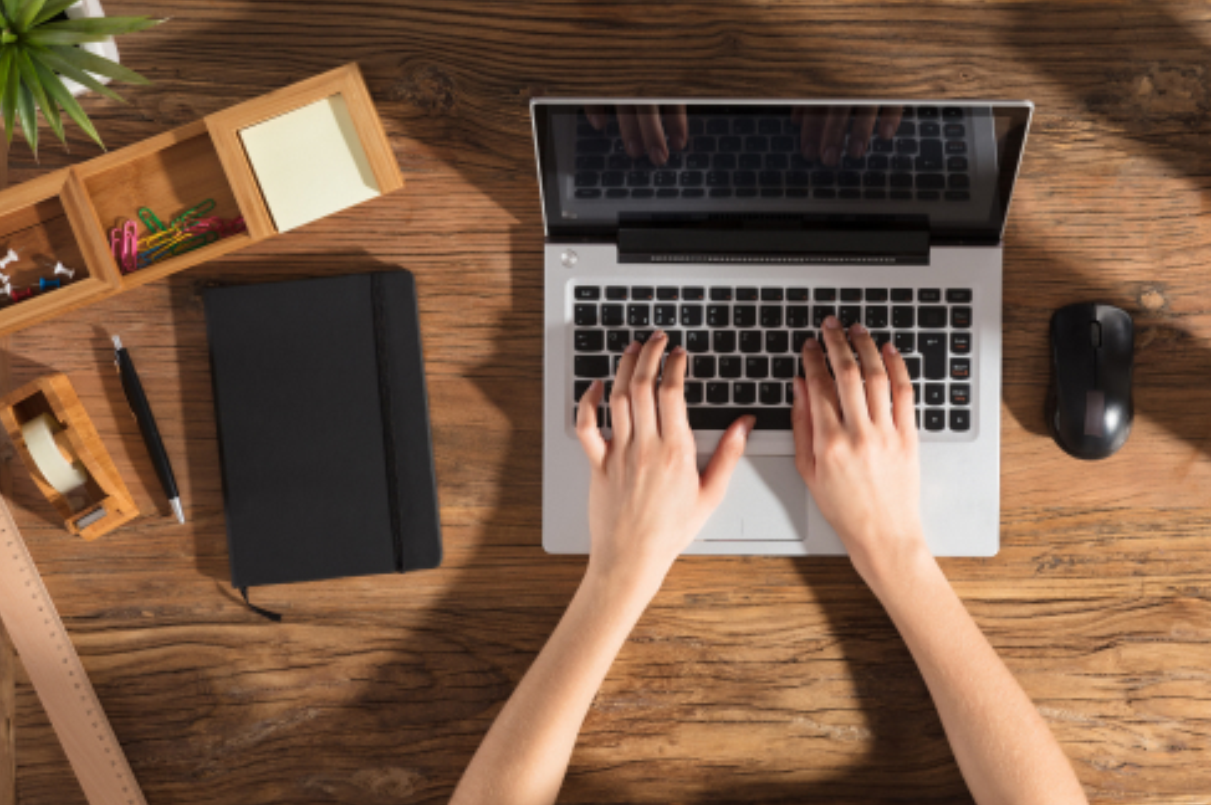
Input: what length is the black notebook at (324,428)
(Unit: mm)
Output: About 211 mm.
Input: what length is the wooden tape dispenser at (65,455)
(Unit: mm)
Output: About 116 mm.
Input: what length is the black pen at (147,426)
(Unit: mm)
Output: About 139 mm.
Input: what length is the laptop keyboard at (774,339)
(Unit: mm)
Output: About 276 mm.
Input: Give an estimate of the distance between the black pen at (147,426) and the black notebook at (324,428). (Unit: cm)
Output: About 12.2 cm.
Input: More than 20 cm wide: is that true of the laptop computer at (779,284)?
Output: Yes.
